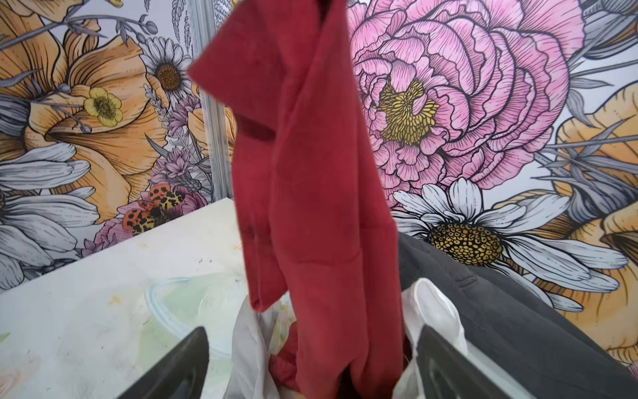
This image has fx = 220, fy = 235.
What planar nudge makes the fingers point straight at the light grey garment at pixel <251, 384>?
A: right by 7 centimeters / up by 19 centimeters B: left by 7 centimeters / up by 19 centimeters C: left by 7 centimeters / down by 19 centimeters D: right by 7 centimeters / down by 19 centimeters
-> C: left by 7 centimeters / down by 19 centimeters
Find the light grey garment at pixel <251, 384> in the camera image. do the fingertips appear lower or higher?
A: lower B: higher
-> B: higher
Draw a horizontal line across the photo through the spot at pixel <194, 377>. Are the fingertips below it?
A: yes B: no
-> B: no
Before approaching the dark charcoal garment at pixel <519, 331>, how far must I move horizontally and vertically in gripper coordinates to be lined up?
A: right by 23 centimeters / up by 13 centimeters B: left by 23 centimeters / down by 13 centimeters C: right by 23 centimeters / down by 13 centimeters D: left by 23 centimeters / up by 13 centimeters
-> C: right by 23 centimeters / down by 13 centimeters
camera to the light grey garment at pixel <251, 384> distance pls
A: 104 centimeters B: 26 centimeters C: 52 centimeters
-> B: 26 centimeters
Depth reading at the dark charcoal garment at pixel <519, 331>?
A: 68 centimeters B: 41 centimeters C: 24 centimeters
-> C: 24 centimeters
